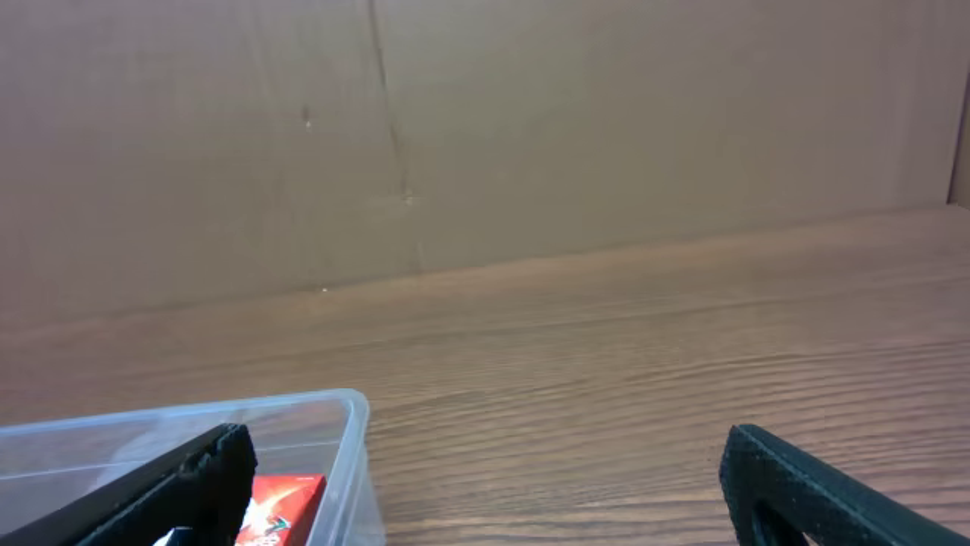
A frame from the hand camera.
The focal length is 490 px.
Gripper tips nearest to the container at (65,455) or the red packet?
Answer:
The hand is nearer to either the container or the red packet, and that one is the red packet.
